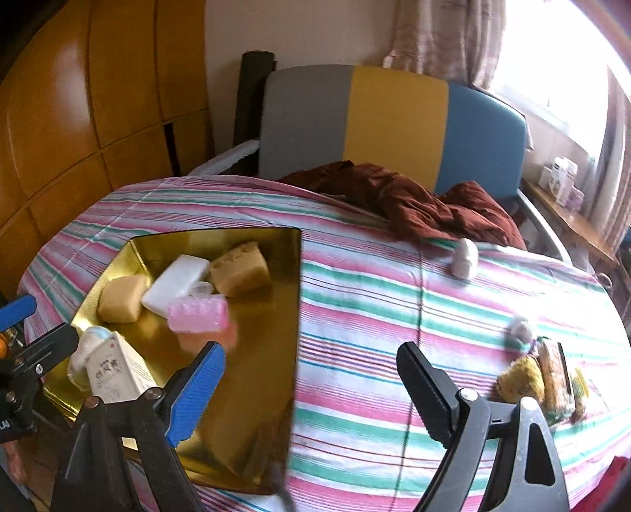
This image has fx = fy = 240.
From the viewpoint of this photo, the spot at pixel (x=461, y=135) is 65.6 cm away.
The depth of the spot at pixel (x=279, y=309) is 27.0 cm.
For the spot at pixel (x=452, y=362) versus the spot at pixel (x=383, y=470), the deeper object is the spot at pixel (x=452, y=362).
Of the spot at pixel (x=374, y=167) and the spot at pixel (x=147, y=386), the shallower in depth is the spot at pixel (x=147, y=386).
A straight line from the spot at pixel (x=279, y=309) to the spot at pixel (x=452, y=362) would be 20.5 cm long.
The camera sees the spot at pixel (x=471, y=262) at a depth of 30.0 cm.
